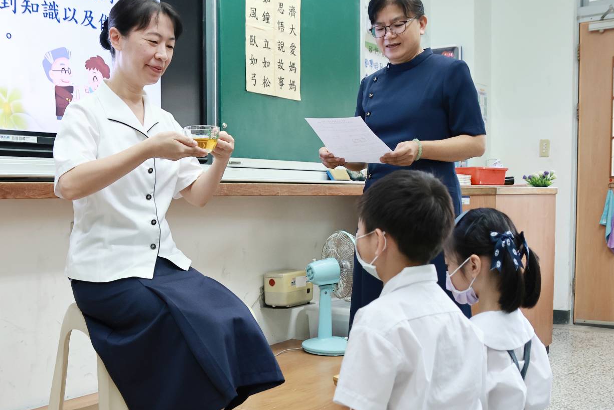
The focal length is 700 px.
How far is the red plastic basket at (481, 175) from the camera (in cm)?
389.8
